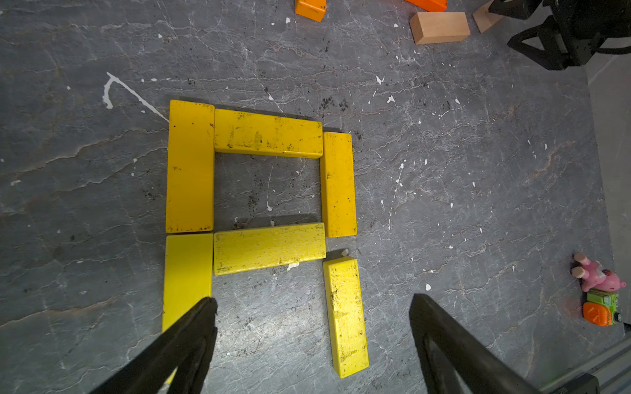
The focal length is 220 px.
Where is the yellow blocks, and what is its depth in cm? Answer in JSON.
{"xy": [268, 133], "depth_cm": 18.3}
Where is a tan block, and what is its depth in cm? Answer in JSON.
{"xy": [440, 27], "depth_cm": 27.3}
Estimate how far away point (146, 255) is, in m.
0.158
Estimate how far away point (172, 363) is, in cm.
6.7
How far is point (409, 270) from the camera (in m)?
0.240
